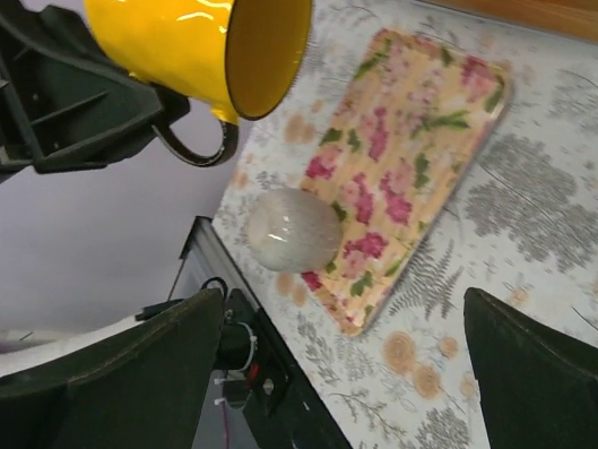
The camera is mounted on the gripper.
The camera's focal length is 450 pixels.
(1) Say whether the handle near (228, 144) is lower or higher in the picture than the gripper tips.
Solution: In the picture, the handle near (228, 144) appears higher than the gripper tips.
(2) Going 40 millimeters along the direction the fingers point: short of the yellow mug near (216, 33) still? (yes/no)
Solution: Yes.
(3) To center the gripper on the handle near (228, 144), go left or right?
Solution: Left, judging by the image.
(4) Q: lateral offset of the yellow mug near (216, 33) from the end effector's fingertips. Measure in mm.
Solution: Looks like 55 millimeters to the left.
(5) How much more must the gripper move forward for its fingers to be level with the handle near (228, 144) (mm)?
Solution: Around 111 millimeters forward.
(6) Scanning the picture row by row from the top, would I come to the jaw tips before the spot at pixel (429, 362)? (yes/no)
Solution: Yes.
